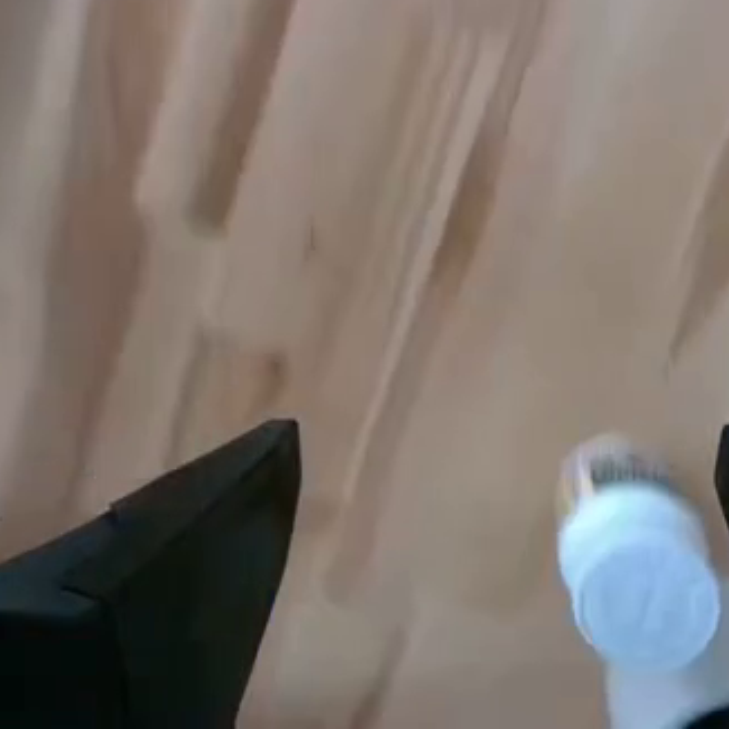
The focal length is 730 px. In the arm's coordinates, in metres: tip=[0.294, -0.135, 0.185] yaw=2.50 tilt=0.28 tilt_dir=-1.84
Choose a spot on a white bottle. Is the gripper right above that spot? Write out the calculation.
White bottle: pixel (638, 580)
Spot straight below the gripper: (533, 330)
Offset right in the image ≈ 0.037 m
Offset up in the image ≈ -0.081 m
Image right, in the arm's axes = (cos(yaw), sin(yaw)) = (cos(2.50), sin(2.50)) = (-0.801, 0.598)
Image up, in the arm's axes = (-sin(yaw), cos(yaw)) = (-0.598, -0.801)
Move = offset right × image right + offset up × image up = 0.037 × (-0.801, 0.598) + (-0.081) × (-0.598, -0.801) = (0.019, 0.087) m
Target = tip + move = (0.294, -0.135) + (0.019, 0.087) = (0.313, -0.048) m
Distance to move = √(0.019² + 0.087²) = 0.089 m
Lined up (within 0.02 m)? 0.089 ≥ 0.02, so no
